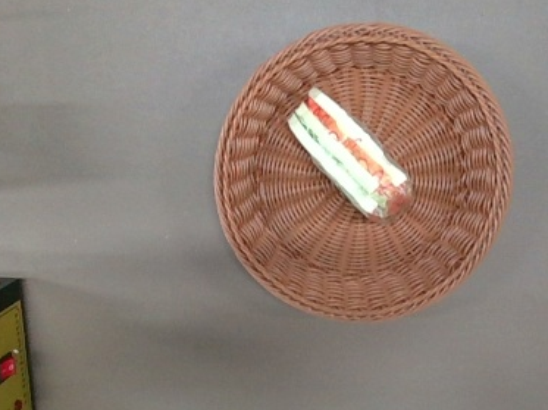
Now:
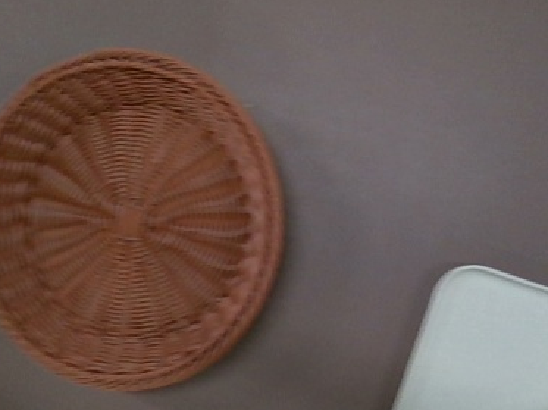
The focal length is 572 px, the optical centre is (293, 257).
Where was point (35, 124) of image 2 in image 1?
[252, 122]
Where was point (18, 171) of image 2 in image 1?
[245, 167]
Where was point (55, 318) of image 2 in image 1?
[317, 278]
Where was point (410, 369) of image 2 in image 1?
out of view
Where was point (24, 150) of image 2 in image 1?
[246, 147]
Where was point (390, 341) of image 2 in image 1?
out of view
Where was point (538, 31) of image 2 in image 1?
out of view
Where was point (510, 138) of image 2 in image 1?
out of view
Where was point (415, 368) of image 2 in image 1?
out of view
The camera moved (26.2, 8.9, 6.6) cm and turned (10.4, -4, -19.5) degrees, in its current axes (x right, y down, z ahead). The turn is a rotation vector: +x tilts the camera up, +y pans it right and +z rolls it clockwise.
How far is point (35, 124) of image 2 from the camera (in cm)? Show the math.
In image 1: (252, 122)
Lens distortion: small
With the camera's turn undone = (252, 122) rotated by (-10.4, 4, 19.5) degrees = (321, 227)
Disparity in x = 321 - 35 = 286 px
Pixels from centre = 321 - 293 = 28 px
Depth = (focal length * move right - pixels from centre * move ahead) / disparity = (572 * 26.2 - 28 * 6.6) / 286 = (14986.4 - 184.8) / 286 = 14801.6 / 286 = 51.8 cm
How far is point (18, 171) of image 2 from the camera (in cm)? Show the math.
In image 1: (245, 167)
Lens distortion: small
With the camera's turn undone = (245, 167) rotated by (-10.4, 4, 19.5) degrees = (300, 266)
Disparity in x = 300 - 18 = 282 px
Pixels from centre = 300 - 293 = 7 px
Depth = (focal length * move right - pixels from centre * move ahead) / disparity = (572 * 26.2 - 7 * 6.6) / 282 = (14986.4 - 46.2) / 282 = 14940.2 / 282 = 53.0 cm
